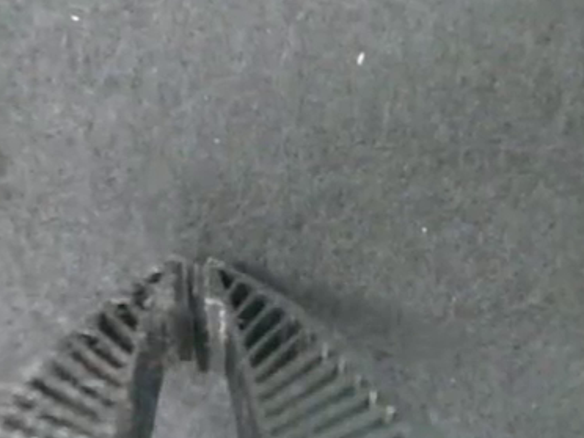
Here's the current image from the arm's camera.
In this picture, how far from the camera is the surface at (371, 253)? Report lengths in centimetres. Maybe 12.5 cm.
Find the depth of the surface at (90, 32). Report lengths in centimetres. The camera is 11.8 cm from the surface at (90, 32).
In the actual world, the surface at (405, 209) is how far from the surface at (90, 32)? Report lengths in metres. I'd say 0.062 m.
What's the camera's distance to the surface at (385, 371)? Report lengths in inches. The camera is 5.1 in from the surface at (385, 371).
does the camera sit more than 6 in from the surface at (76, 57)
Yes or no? no
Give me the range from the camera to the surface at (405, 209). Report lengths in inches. The depth is 4.9 in.
